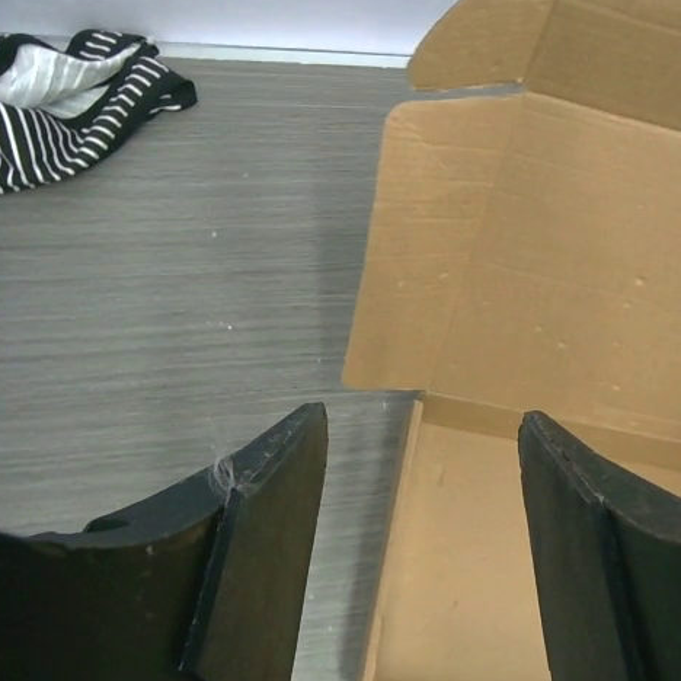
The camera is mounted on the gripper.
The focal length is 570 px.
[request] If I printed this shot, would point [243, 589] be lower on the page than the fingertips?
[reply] yes
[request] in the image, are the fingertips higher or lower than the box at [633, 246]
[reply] lower
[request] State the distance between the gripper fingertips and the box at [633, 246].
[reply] approximately 169 millimeters
